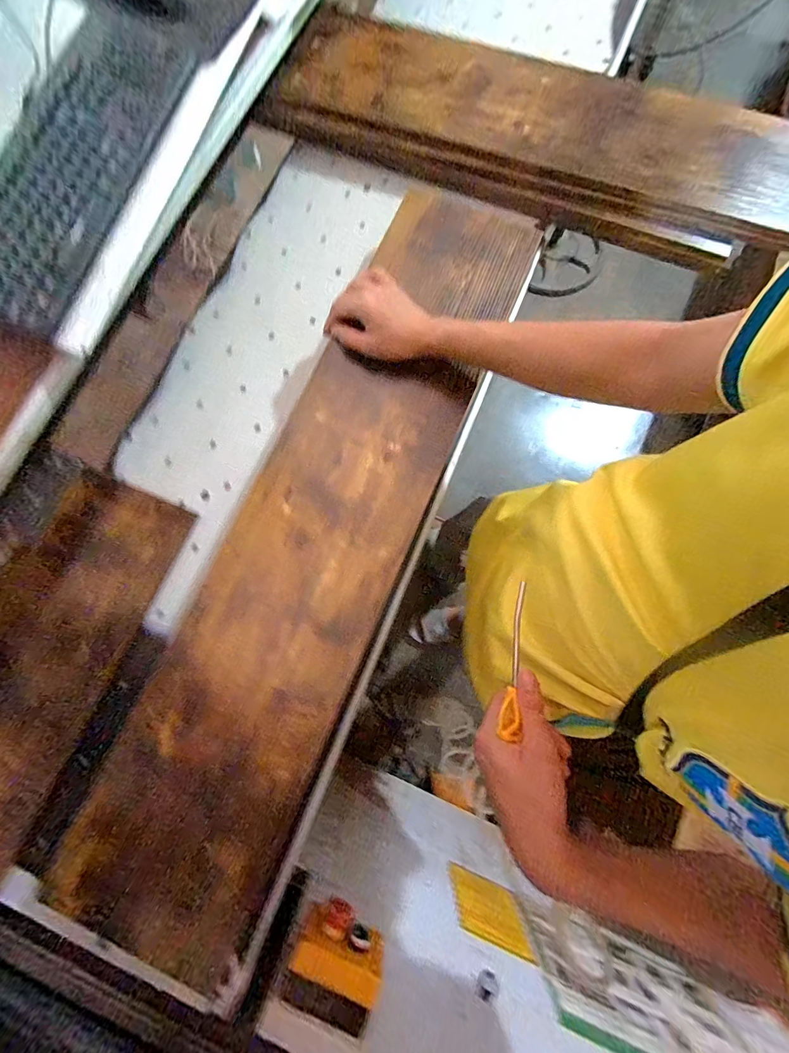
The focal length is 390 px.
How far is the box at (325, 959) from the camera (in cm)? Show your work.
Edge pixels: (348, 902), (309, 1016)
True span: about 15.1 cm
Span in the image = sqrt((348 - 309)^2 + (1016 - 902)^2) = 120 px
Depth = focal length * true span / span in the image = 390 * 15.1 / 120 = 49.1 cm
